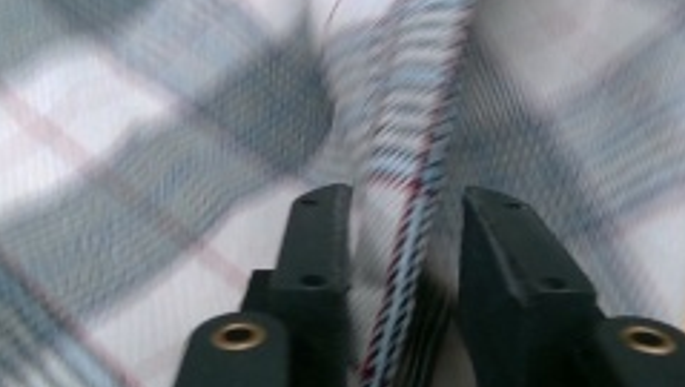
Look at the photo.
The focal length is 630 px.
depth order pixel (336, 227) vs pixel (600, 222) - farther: Pixel (600, 222)
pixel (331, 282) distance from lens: 0.079 meters
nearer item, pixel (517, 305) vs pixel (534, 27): Pixel (517, 305)
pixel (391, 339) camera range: 0.096 meters
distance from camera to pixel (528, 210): 0.103 meters
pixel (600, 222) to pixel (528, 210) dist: 0.049 meters
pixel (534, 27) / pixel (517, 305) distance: 0.123 meters
